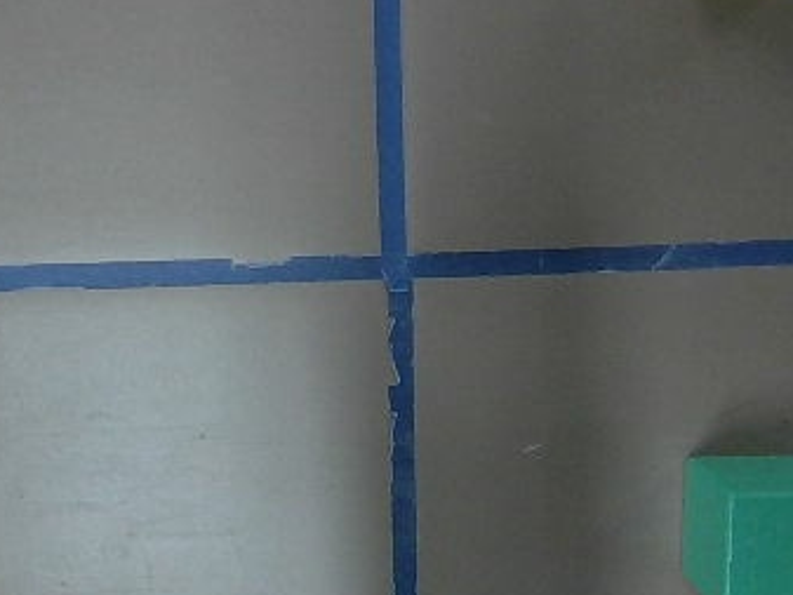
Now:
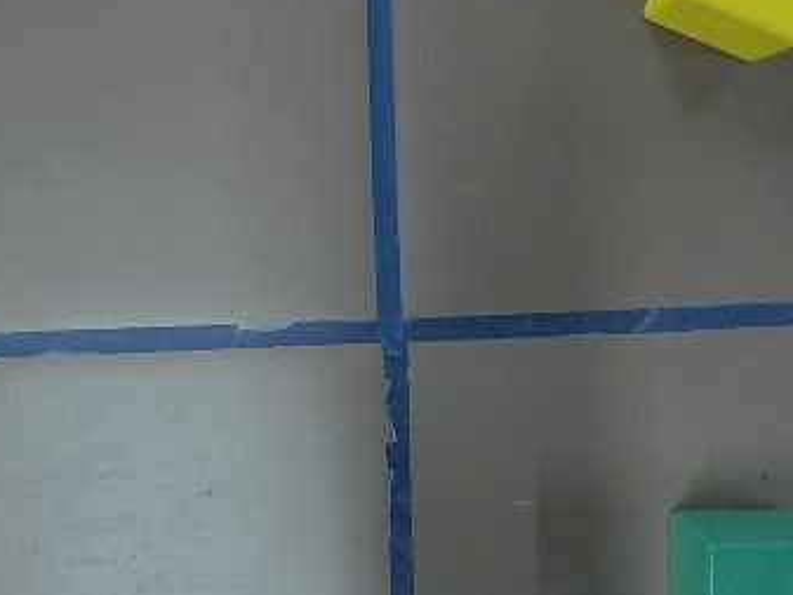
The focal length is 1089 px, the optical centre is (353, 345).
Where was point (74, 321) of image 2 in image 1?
[58, 254]
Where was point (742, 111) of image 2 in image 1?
[773, 33]
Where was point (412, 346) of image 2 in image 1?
[417, 283]
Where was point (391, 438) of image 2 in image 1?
[394, 380]
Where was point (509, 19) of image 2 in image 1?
out of view
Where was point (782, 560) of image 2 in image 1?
out of view
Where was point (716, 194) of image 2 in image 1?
[743, 122]
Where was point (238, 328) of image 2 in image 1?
[233, 262]
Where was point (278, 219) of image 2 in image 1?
[276, 147]
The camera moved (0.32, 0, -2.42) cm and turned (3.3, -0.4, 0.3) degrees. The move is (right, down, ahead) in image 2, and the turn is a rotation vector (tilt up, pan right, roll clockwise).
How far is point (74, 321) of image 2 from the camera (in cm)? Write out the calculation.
In image 1: (58, 254)
Lens distortion: small
Corrected for the turn = (58, 254) rotated by (-3.3, 0.4, -0.3) degrees = (67, 319)
Shift in x = 67 - 74 = -7 px, too small to triangulate
Estimated depth: about 44.5 cm
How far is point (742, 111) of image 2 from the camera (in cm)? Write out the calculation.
In image 1: (773, 33)
Lens distortion: small
Corrected for the turn = (773, 33) rotated by (-3.3, 0.4, -0.3) degrees = (774, 97)
Shift in x = 774 - 742 = 32 px
Pixels from centre = 774 - 353 = 421 px
Depth = (focal length * move right - pixels from centre * move ahead) / shift = (1089 * 0.32 - 421 * (-2.42)) / 32 = (348.48 - (-1018.82)) / 32 = 1367.3 / 32 = 42.7 cm
